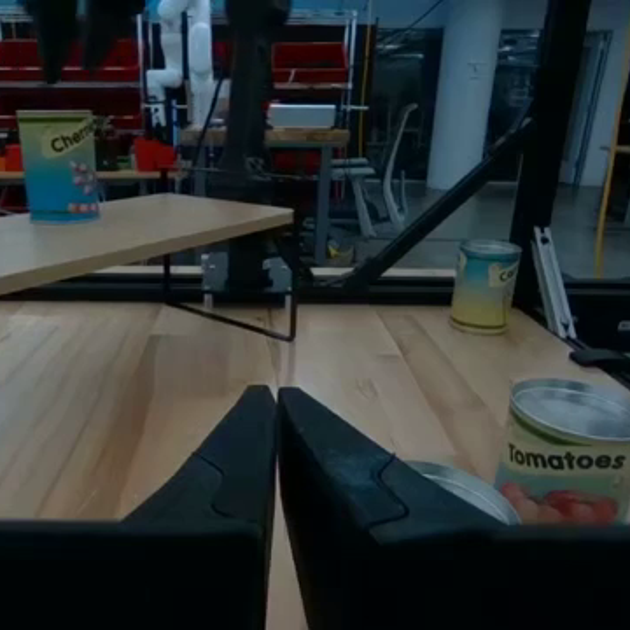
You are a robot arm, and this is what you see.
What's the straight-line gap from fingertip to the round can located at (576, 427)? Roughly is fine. The gap is 25 cm.
